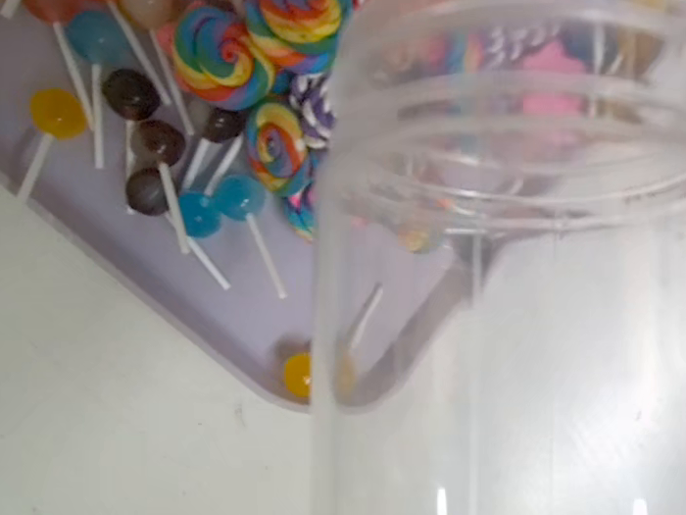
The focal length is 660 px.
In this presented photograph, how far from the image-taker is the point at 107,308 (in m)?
0.258

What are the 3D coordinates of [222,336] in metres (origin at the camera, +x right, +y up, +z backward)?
(-0.040, -0.028, -0.253)

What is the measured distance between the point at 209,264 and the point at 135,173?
3.4 centimetres

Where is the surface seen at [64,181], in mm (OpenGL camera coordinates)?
(-86, 20, -252)

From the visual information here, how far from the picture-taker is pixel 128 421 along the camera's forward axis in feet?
0.862

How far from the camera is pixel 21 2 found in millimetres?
242

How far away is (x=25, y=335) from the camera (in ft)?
0.864

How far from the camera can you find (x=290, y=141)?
22.4 centimetres

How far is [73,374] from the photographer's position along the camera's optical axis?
0.862ft

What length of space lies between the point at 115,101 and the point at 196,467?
0.395ft

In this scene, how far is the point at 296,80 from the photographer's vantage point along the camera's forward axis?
0.744 feet

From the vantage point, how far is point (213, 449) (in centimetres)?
26.0

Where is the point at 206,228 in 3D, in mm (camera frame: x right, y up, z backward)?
(-42, 7, -242)

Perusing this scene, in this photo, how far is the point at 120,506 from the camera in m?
0.268
